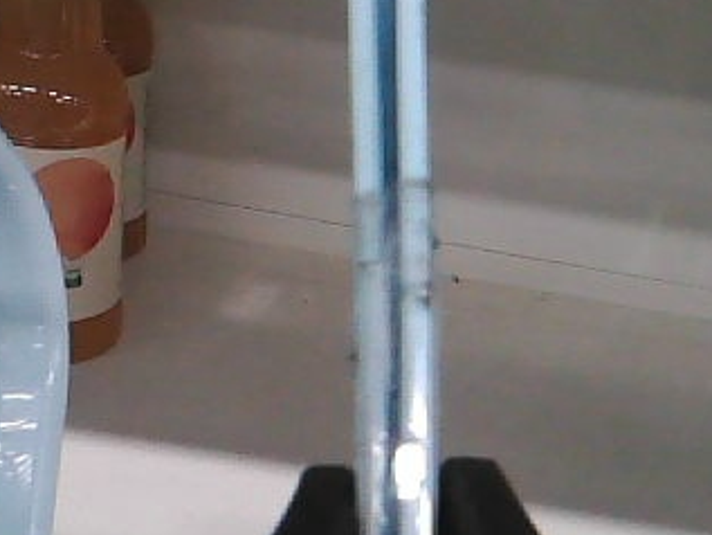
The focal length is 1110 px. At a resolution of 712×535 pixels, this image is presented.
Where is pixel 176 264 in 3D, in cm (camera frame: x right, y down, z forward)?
(-9.0, -0.1, 56.4)

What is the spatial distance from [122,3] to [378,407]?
0.431 m

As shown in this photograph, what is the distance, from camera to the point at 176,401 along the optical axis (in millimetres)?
467

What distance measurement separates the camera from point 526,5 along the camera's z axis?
507mm

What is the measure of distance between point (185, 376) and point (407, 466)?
393 mm

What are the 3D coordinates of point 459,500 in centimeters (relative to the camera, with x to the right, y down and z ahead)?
(1.0, 2.1, 10.1)

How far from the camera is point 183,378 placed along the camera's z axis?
18.96 inches

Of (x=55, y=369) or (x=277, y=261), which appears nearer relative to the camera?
(x=55, y=369)

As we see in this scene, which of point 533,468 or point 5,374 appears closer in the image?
point 5,374

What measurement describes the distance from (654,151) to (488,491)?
45.5cm

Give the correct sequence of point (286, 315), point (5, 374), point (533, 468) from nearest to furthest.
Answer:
point (5, 374), point (533, 468), point (286, 315)

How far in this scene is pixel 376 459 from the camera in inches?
3.94

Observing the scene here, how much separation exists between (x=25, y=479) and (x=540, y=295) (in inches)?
14.85

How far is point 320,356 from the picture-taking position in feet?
1.677

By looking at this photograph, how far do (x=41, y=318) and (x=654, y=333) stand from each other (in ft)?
1.311

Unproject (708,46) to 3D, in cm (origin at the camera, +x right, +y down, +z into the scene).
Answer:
(16.2, -10.1, 50.2)

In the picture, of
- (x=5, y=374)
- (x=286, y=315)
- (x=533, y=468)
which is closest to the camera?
(x=5, y=374)

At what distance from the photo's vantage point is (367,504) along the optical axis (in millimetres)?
100

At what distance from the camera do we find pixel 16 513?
9.75 inches

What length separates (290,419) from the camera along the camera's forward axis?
46.6 cm

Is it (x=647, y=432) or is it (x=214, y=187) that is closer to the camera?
(x=647, y=432)

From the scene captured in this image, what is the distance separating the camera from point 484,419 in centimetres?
48.7
